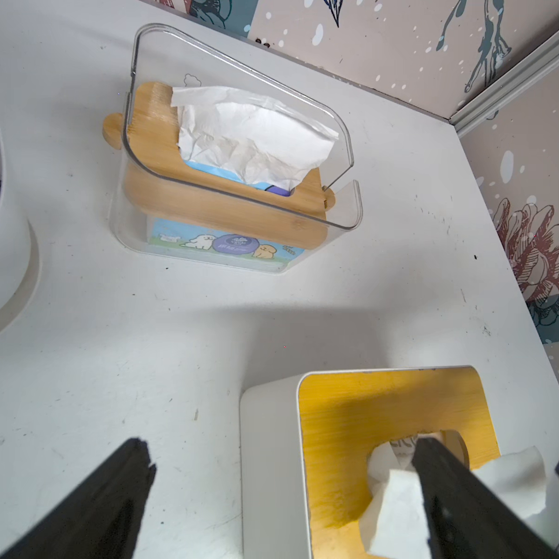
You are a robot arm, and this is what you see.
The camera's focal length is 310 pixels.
Which direction, left or right, aligns the end effector with the tissue box at (x=173, y=201)?
Answer: left
Horizontal alignment with the tissue paper at (x=244, y=134) requires moving which way, left or right?
Answer: left
Along the direction of approach, how far does the tissue paper at (x=244, y=134) lie ahead of the tips (meters)? Just the number.
Answer: 0.185
If the end effector travels 0.099 meters straight along where it's pointed, does it stop short of the tissue box at (x=173, y=201)? Write 1 for yes and 0 for no.
Answer: 1
In the wrist camera, up or down from the end effector centerline, how far is the tissue box at (x=173, y=201) (meters)?
Answer: 0.035 up
Up or down in the image to point at the tissue paper at (x=244, y=134)?
Answer: up
